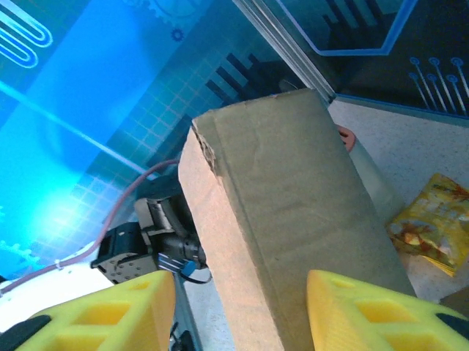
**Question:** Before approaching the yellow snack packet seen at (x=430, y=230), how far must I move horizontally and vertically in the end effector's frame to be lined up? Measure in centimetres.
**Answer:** The gripper should go 29.1 cm right and 18.8 cm down.

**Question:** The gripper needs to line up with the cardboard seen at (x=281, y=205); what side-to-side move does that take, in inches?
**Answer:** Close to 0.6 in right.

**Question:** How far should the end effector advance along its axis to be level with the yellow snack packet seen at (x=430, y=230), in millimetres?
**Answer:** 282 mm in the pointing direction.

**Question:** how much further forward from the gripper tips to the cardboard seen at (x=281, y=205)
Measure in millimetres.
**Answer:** About 22 mm along the axis.

